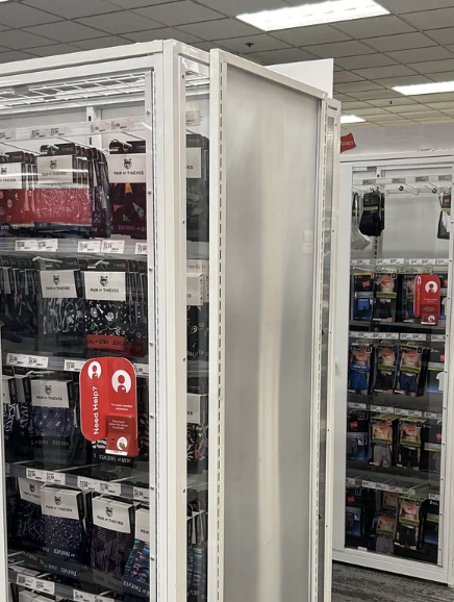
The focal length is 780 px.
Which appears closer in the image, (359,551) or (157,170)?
(157,170)

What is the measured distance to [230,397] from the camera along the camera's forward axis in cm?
213

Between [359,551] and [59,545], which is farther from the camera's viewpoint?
[359,551]

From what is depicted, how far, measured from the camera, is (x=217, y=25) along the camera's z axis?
7813mm

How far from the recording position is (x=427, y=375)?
14.2ft

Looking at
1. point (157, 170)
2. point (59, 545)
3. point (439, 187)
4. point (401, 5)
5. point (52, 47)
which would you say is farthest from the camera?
point (52, 47)

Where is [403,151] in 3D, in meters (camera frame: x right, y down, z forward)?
(0.96, -0.80, 4.29)

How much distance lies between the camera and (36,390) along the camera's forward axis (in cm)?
236

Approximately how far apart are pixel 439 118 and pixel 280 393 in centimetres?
1127

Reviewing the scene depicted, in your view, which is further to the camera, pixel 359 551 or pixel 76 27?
pixel 76 27

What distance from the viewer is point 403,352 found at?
439cm

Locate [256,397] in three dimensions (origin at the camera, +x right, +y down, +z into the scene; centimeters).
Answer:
(9, 28, 226)

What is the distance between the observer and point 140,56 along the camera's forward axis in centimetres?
197

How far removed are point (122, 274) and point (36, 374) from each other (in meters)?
0.46

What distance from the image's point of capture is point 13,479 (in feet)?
7.87

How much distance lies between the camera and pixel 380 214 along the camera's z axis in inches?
176

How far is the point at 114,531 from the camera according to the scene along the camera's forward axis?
2.23 metres

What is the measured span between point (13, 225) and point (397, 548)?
304 cm

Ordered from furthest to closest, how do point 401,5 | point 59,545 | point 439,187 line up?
point 401,5 → point 439,187 → point 59,545

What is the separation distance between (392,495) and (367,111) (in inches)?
349

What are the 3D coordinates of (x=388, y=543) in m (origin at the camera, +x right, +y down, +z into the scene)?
(0.93, 1.39, 4.36)

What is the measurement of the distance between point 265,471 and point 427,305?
2.21m

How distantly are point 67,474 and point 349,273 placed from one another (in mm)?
2633
